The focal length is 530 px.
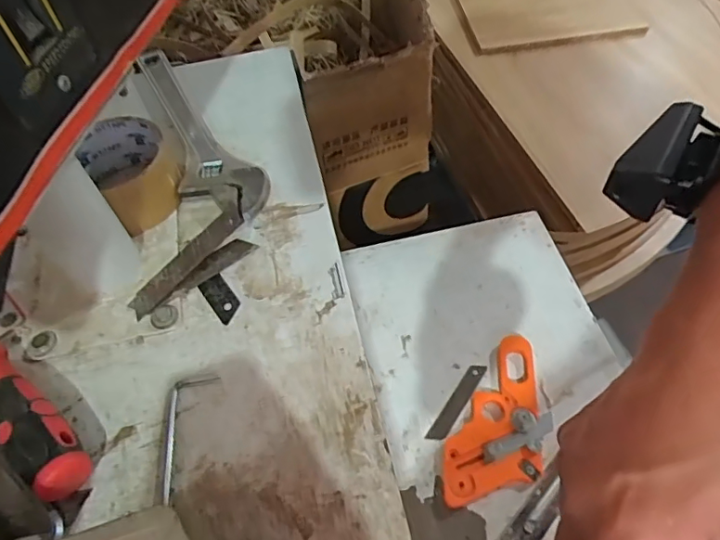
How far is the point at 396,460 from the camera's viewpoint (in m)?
0.530

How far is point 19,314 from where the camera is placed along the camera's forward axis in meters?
0.363

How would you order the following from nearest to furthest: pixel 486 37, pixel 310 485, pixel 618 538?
pixel 618 538 < pixel 310 485 < pixel 486 37

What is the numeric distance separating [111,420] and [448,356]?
0.367 m

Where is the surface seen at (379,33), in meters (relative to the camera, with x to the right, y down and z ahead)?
(0.029, -0.347, 0.780)

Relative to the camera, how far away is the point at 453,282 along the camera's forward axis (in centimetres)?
63.9

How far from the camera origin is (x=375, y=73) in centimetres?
63.2

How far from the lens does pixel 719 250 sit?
0.231 metres

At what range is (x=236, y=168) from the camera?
0.408 m

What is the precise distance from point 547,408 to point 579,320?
4.52 inches

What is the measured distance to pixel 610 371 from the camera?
56.8 centimetres

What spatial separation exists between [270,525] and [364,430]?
0.070 meters

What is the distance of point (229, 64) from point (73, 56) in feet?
0.907

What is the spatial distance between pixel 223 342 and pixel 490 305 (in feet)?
1.195

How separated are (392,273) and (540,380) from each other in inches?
8.23

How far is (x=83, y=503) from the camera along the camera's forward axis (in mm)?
293

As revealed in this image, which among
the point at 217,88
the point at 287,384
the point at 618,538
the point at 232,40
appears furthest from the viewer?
the point at 232,40

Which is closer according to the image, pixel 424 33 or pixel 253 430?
pixel 253 430

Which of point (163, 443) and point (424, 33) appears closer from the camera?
point (163, 443)

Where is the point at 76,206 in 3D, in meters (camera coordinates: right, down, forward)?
(-0.172, -0.038, 0.321)

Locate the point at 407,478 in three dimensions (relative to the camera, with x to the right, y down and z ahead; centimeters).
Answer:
(4.7, 20.4, 52.0)

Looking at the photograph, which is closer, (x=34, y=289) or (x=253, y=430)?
(x=253, y=430)

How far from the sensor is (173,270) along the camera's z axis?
1.203 feet
